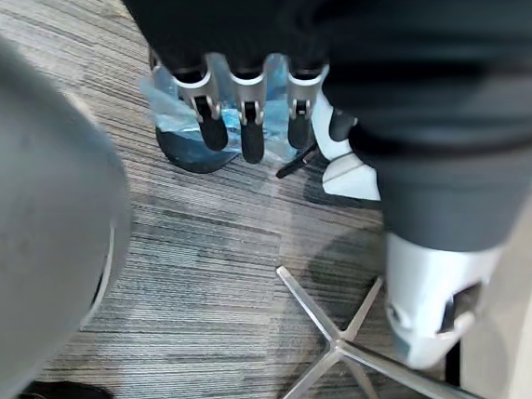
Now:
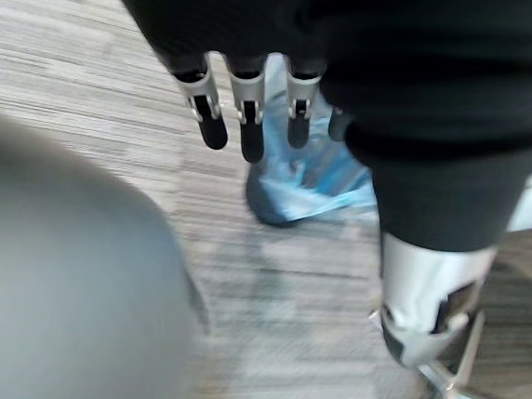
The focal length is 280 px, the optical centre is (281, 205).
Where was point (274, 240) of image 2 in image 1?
[185, 183]
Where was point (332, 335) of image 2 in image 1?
[234, 285]
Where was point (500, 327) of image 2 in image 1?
hidden
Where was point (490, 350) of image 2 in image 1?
[384, 313]
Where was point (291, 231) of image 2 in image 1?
[206, 176]
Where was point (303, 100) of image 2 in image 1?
on the gripper
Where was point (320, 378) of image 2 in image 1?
[214, 324]
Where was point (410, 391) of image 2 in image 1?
[303, 342]
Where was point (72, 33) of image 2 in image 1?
out of view
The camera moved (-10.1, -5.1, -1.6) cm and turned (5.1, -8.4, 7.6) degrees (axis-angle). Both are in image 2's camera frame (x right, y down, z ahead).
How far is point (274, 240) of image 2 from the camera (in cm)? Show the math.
Match in image 1: (185, 183)
Lens distortion: small
With the camera's turn undone = (185, 183) rotated by (-5.1, 8.4, -7.6) degrees = (229, 218)
Shift in x = 229 - 274 = -45 px
Pixels from centre = 229 - 281 = -52 px
Depth = (focal length * move right - pixels from centre * move ahead) / shift = (280 * (-10.1) - (-52) * (-1.6)) / (-45) = (-2828 - 83.2) / (-45) = -2911.2 / (-45) = 64.7 cm
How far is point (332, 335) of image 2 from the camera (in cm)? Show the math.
Match in image 1: (234, 285)
Lens distortion: small
With the camera's turn undone = (234, 285) rotated by (-5.1, 8.4, -7.6) degrees = (287, 315)
Shift in x = 287 - 332 = -45 px
Pixels from centre = 287 - 281 = 6 px
Depth = (focal length * move right - pixels from centre * move ahead) / shift = (280 * (-10.1) - 6 * (-1.6)) / (-45) = (-2828 - (-9.6)) / (-45) = -2818.4 / (-45) = 62.6 cm
